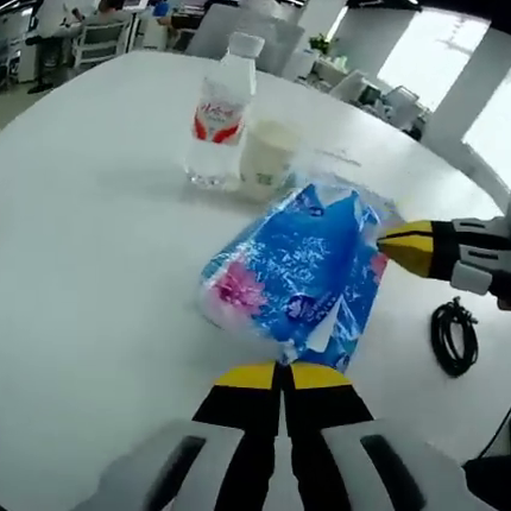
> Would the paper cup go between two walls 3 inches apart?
yes
